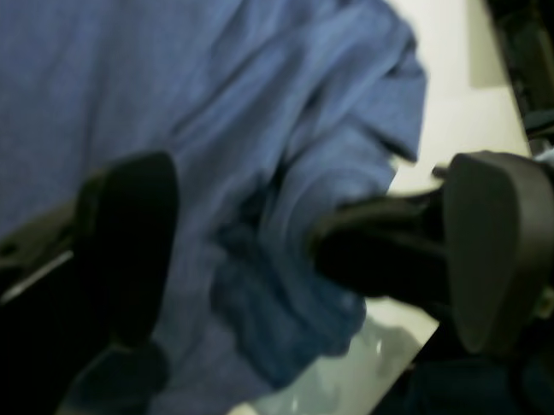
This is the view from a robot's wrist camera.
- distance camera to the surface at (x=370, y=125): 0.331 meters
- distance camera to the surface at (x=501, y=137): 0.597 meters
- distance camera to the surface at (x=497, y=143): 0.585 meters
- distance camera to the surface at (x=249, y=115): 0.272 meters
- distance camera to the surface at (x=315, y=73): 0.300 meters
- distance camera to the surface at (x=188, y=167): 0.245 meters
